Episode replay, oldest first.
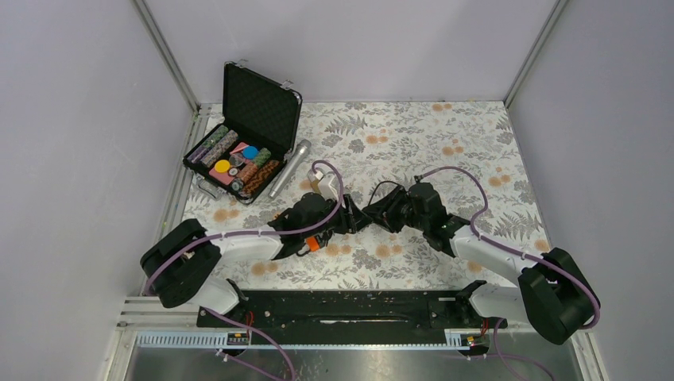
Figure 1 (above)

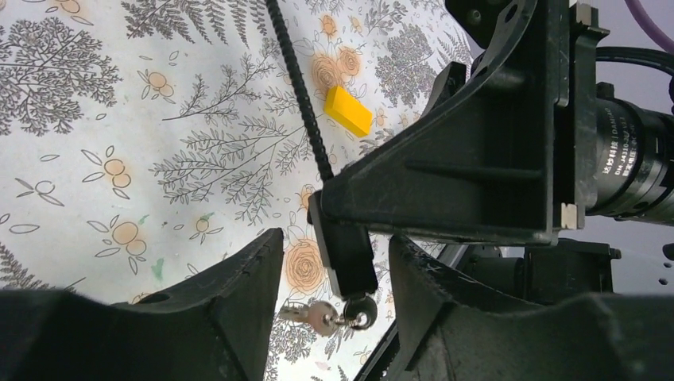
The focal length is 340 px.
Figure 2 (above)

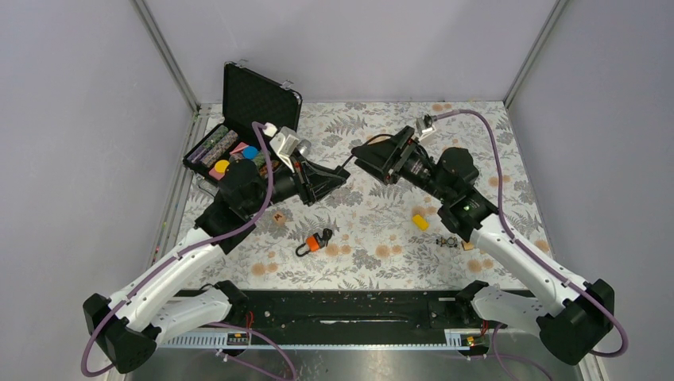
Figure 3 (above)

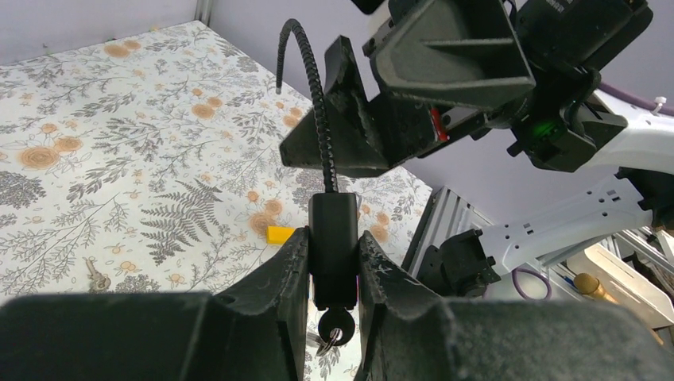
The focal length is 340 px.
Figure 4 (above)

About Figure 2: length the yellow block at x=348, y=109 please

Tip to tip, the yellow block at x=348, y=109 measures about 5.3 cm.

